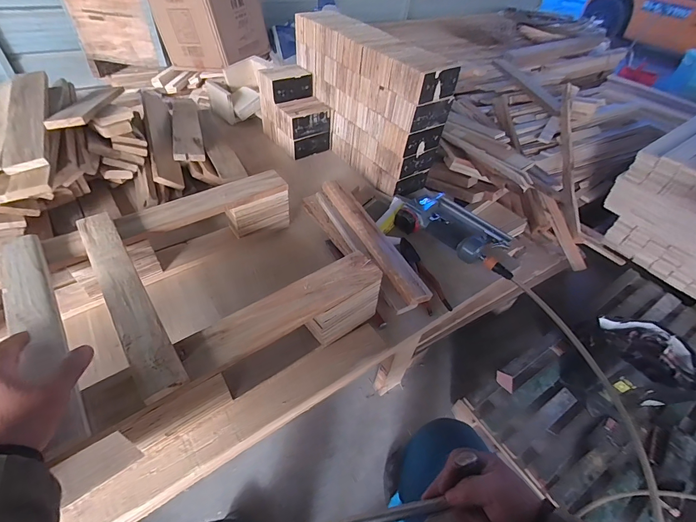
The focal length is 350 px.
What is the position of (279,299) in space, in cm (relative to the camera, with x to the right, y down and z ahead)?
(-9.9, 5.5, 49.9)

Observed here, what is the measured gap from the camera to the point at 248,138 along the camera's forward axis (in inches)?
41.22

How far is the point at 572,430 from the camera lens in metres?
1.03

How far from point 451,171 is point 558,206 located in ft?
1.66

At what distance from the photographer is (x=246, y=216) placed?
0.70 m

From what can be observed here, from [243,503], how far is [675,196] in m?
1.83

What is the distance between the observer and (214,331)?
0.46 metres

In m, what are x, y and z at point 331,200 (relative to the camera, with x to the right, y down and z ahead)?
(-0.038, -0.135, 0.777)

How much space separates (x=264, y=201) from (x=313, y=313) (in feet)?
1.02

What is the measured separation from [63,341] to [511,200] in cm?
142.2

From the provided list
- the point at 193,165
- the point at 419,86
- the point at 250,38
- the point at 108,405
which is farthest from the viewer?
the point at 250,38

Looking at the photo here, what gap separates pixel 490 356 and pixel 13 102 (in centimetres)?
157.7

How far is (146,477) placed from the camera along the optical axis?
1.446 ft

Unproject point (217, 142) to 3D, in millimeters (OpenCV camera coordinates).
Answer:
(-336, -304, 894)

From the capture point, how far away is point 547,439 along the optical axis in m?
1.01

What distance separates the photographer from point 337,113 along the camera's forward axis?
935 mm

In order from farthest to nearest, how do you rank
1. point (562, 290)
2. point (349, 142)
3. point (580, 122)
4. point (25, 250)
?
point (580, 122) → point (562, 290) → point (349, 142) → point (25, 250)

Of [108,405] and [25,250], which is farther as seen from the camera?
[25,250]

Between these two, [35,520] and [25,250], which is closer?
[35,520]

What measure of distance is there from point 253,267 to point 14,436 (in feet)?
1.46

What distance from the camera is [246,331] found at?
1.517 feet

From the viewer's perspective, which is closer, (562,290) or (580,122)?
(562,290)

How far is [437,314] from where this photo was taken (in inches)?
26.96
